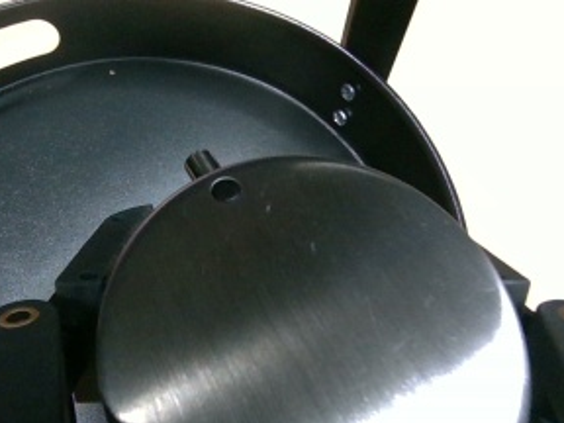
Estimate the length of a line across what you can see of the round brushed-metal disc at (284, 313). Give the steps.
Real span ≈ 6.7 cm
Opposite edges: (100, 313), (516, 313)
Apparent span = 516 - 100 = 416 px
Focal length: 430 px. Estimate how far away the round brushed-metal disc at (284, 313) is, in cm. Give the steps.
Depth = focal length × real span / apparent span = 430 × 6.7 / 416 = 6.9 cm
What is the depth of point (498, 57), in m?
0.235
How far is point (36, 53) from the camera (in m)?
0.218
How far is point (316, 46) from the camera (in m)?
0.183
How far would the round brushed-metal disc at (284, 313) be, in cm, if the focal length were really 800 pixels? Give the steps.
Depth = focal length × real span / apparent span = 800 × 6.7 / 416 = 12.9 cm
